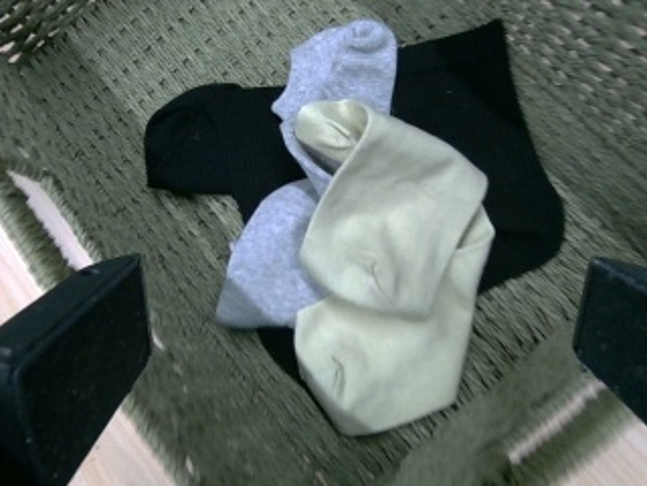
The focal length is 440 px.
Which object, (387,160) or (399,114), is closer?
(387,160)

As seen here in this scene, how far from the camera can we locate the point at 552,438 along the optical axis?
0.143 metres

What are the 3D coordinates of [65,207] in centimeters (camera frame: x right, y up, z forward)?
(-13.0, 1.8, 22.0)

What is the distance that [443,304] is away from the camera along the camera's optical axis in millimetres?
233

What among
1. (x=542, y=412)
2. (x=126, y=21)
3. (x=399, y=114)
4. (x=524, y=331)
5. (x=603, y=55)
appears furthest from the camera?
(x=126, y=21)

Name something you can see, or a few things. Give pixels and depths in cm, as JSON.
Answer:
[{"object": "grey sock", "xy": [273, 262], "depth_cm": 23.6}, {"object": "pale yellow sock", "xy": [391, 266], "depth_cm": 23.0}]

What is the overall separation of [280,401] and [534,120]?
0.221 m

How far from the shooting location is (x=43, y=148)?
0.835 feet

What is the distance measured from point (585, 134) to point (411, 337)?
154 mm

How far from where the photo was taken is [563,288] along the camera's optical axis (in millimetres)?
239

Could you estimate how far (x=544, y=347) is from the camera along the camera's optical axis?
0.225 m

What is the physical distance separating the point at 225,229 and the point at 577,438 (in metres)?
0.209

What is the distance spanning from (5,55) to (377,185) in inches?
11.13

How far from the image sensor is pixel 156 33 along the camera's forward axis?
30.8 cm

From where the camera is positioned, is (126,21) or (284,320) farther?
(126,21)

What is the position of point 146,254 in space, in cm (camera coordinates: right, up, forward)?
(-11.0, -0.7, 27.3)

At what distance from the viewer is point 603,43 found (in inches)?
8.12

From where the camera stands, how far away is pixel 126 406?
14.7 cm
